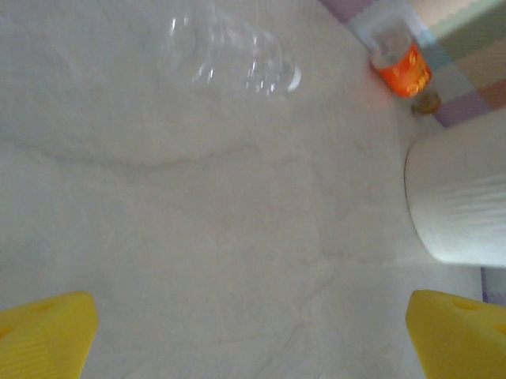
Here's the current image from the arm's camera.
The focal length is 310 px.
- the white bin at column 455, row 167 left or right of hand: Right
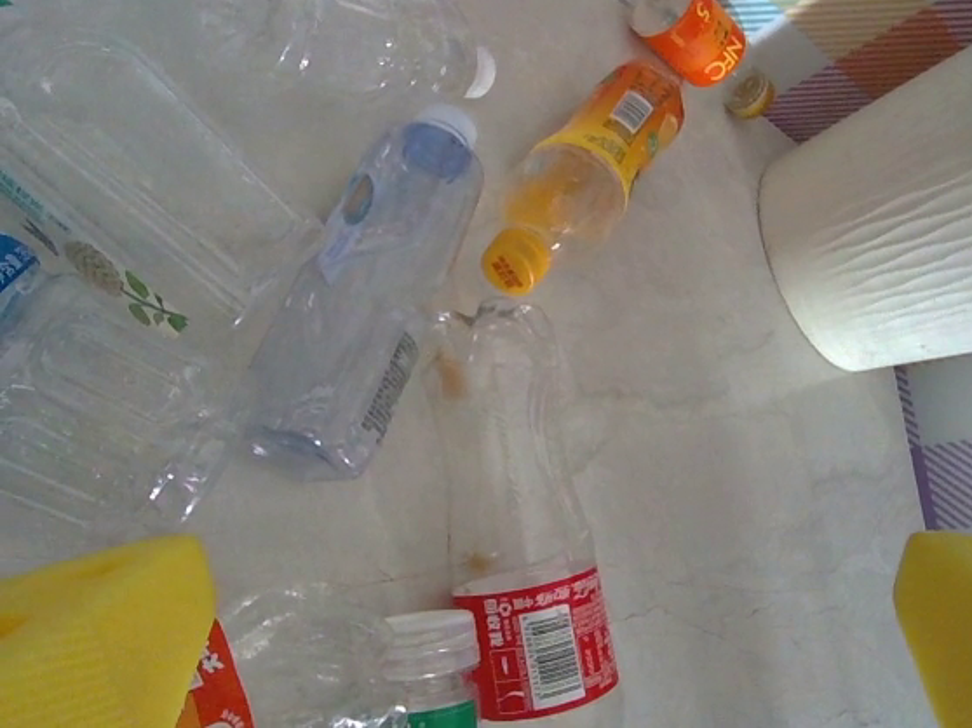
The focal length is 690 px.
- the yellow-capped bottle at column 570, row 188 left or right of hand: Right
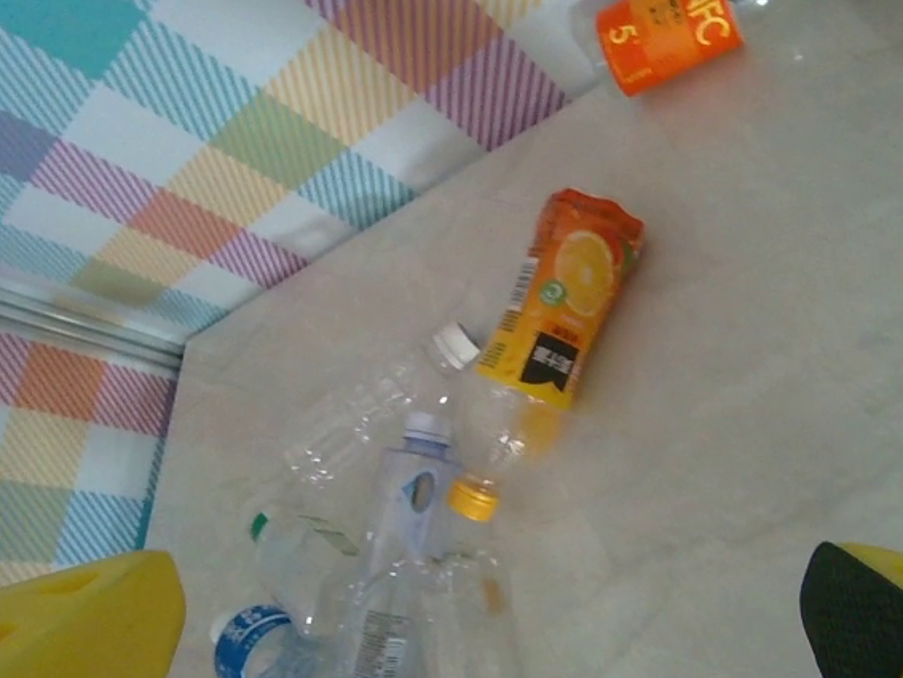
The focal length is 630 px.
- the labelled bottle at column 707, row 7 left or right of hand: Right
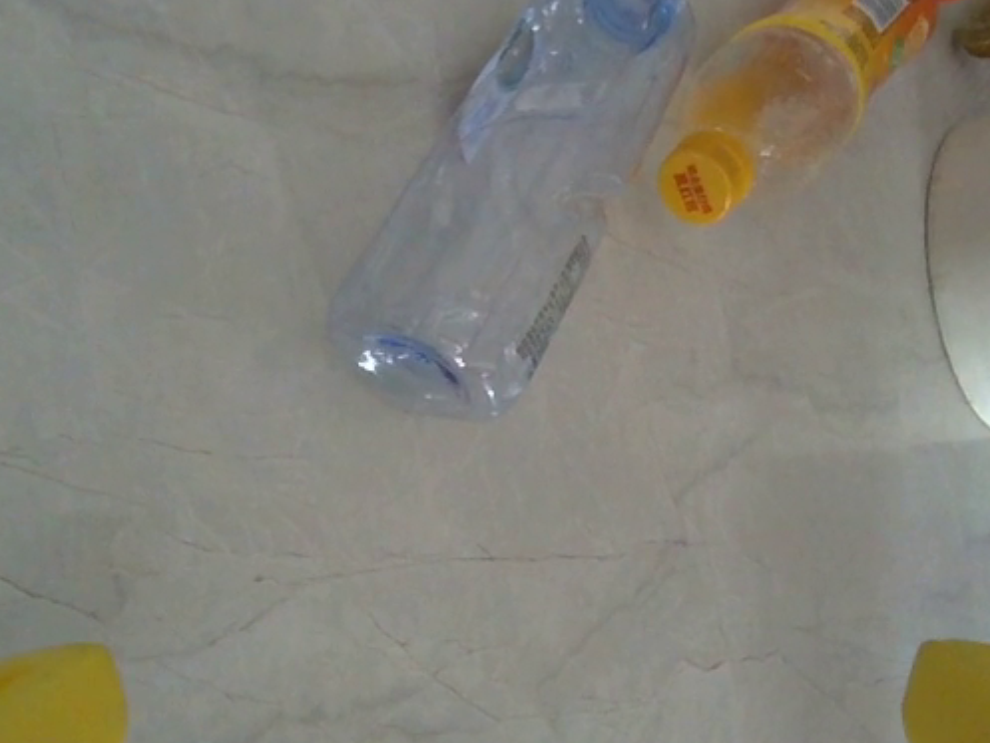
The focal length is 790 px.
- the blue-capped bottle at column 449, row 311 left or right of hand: Left
